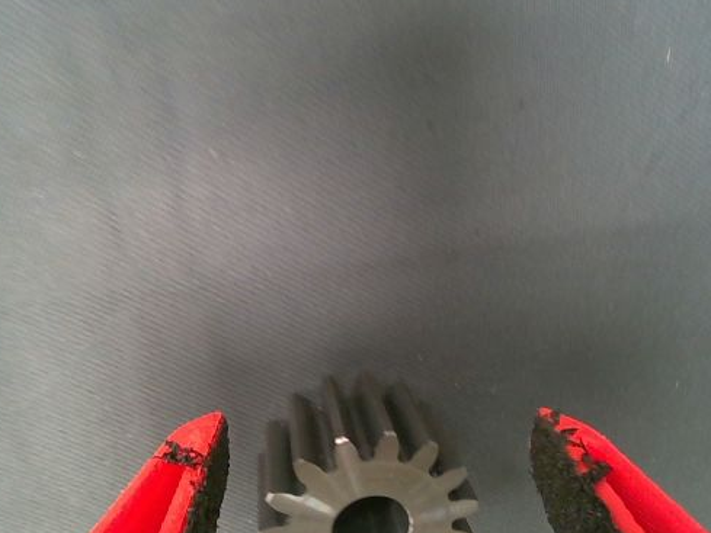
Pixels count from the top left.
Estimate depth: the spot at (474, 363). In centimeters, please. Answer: About 12.6 centimeters from the camera.
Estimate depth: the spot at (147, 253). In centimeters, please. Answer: About 10.7 centimeters from the camera.
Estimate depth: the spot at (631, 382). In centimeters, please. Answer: About 13.5 centimeters from the camera.
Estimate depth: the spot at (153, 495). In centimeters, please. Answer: About 7.0 centimeters from the camera.
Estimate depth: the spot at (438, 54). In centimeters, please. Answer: About 10.7 centimeters from the camera.
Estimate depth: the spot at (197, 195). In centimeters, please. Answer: About 10.5 centimeters from the camera.
